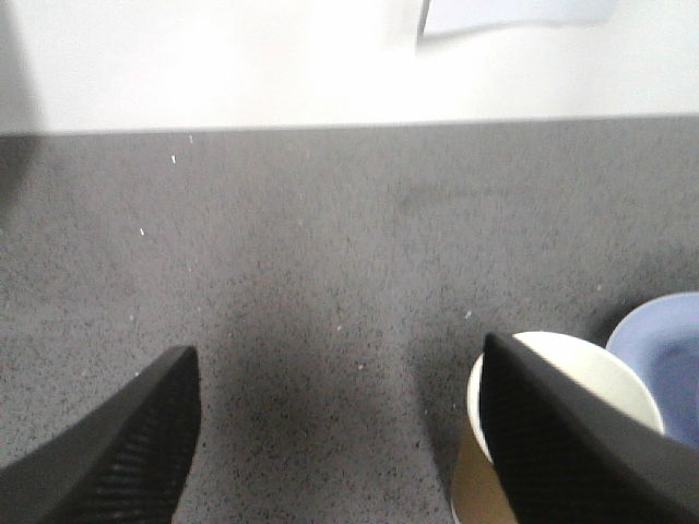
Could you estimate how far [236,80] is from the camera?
560mm

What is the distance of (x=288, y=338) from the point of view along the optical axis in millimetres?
418

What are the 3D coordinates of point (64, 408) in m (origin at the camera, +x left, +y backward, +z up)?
(0.189, -0.376, -0.117)

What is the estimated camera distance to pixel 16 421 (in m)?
0.369

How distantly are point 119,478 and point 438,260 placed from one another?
42.0 centimetres

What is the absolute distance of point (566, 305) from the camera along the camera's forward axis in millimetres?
453

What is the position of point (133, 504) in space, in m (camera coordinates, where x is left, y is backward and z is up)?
(0.032, -0.085, -0.041)

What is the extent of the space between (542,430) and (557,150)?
56.1cm

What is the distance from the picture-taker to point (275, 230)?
0.498 m

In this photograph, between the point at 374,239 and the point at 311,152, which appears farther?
the point at 311,152

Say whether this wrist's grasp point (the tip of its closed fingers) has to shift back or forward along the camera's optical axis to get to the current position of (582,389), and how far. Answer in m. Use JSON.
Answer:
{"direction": "back", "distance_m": 0.026}

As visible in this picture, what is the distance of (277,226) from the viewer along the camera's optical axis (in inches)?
19.76

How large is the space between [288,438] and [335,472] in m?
0.038

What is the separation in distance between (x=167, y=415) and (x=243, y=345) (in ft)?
1.051

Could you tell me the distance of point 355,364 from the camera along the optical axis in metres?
0.405

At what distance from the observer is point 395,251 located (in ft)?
1.597

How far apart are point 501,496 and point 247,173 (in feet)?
1.290

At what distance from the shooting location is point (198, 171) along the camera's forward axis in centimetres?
55.1

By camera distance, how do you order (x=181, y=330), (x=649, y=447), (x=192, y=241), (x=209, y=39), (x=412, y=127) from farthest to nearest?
(x=412, y=127), (x=209, y=39), (x=192, y=241), (x=181, y=330), (x=649, y=447)

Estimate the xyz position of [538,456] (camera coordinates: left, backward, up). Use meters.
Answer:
(-0.034, -0.093, -0.037)

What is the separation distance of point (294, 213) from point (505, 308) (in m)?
0.208

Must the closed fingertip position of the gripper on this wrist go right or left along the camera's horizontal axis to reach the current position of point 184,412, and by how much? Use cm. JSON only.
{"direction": "left", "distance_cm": 3.1}

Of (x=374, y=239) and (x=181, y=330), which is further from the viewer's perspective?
(x=374, y=239)

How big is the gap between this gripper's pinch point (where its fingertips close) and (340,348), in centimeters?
29.8

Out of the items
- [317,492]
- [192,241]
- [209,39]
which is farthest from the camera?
[209,39]

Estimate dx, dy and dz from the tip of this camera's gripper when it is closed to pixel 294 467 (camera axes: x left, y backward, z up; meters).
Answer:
(0.029, -0.230, -0.117)

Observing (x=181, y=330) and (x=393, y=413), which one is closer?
(x=393, y=413)
